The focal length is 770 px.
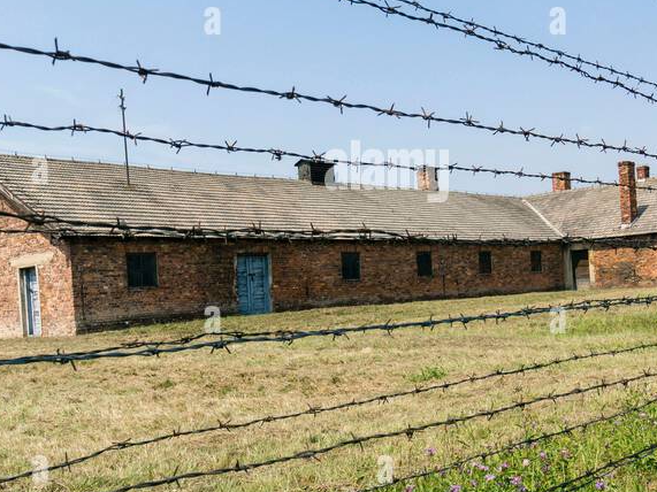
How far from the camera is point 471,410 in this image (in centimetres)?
692

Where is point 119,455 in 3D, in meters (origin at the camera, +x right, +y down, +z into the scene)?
(-1.56, 1.58, 5.96)

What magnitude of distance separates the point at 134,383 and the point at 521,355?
17.9ft

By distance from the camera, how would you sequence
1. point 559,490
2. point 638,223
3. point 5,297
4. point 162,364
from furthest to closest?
point 638,223 → point 5,297 → point 162,364 → point 559,490

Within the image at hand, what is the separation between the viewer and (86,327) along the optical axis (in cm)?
1986

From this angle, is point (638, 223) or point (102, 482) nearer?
point (102, 482)

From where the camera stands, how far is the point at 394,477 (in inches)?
184

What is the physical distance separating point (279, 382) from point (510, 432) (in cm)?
464

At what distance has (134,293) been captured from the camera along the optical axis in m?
20.9

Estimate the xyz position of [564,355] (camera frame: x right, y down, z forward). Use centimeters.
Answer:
(330, 154, 1054)

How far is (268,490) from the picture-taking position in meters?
4.74

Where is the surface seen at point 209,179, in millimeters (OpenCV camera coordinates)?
(-3963, -2243, 26460)

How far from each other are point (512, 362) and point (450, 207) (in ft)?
76.1

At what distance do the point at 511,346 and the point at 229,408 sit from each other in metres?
5.87

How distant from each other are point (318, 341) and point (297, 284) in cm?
883

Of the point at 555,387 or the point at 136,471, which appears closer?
the point at 136,471

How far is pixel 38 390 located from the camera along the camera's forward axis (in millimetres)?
10025

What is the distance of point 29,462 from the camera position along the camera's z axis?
5.74 meters

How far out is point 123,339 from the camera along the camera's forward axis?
17989 mm

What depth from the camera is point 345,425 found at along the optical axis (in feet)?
21.8

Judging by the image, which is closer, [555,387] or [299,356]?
[555,387]

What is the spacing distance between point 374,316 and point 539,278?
47.9 ft

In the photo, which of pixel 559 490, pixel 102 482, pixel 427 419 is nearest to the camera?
pixel 559 490
